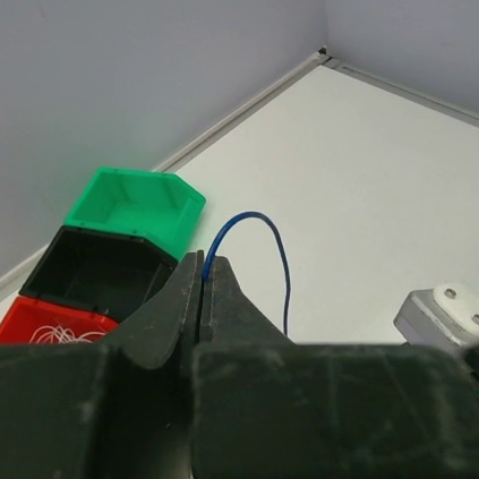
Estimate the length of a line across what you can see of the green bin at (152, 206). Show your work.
Physical size ≈ 18.4 cm
Edge pixels: (86, 189), (196, 223)
Size in pixels = sqrt((196 - 86)^2 + (223 - 189)^2) = 115 px
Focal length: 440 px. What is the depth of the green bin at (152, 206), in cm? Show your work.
Distance from the camera = focal length * physical size / size in pixels = 440 * 18.4 / 115 = 70.4 cm
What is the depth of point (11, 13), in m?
0.54
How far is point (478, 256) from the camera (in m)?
0.59
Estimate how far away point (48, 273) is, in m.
0.63
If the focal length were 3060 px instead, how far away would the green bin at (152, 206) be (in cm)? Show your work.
Distance from the camera = focal length * physical size / size in pixels = 3060 * 18.4 / 115 = 489.6 cm
